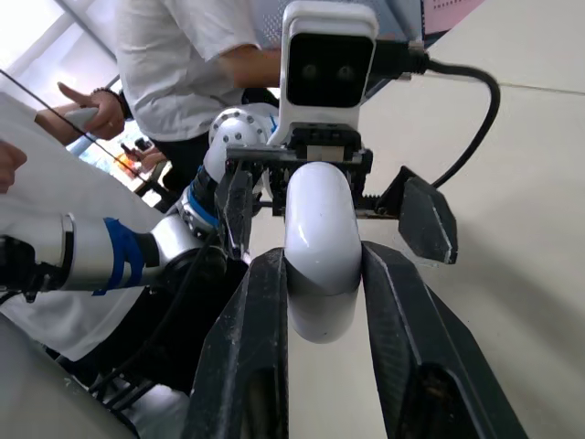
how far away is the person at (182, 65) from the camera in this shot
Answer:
approximately 35.1 in
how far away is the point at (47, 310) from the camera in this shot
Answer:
approximately 26.0 in
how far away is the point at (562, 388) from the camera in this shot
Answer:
approximately 7.4 in
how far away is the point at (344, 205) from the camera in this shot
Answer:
approximately 4.0 in
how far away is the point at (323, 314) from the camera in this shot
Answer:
approximately 3.8 in
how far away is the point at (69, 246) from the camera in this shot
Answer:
approximately 11.9 in
